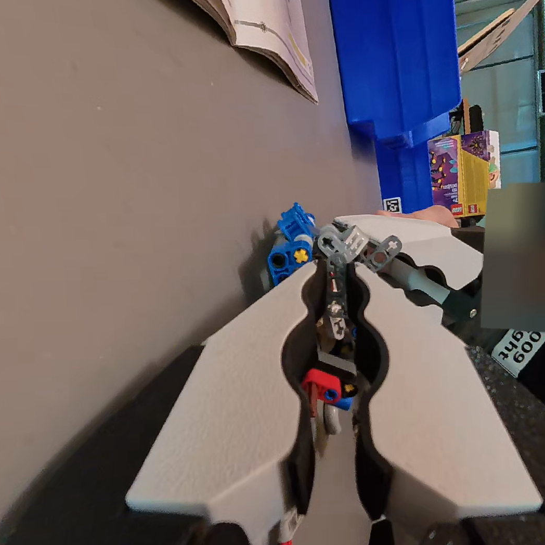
Prompt: Which is more close to camera, point (439, 443) or point (340, 92)?
Response: point (439, 443)

Prompt: Guess how far point (3, 380) is from the lens. Report lengths in centimeters. Leave out the unit.
Response: 7.5

Prompt: point (504, 409) vs point (102, 265), which is further away
Response: point (102, 265)

Prompt: How far is point (439, 443) located from point (340, 92) in centimeters? Leave out the unit.
Response: 37.7

Prompt: Any idea how far point (102, 265) is from point (3, 380) in centimeters? Leave out the unit.
Response: 3.1

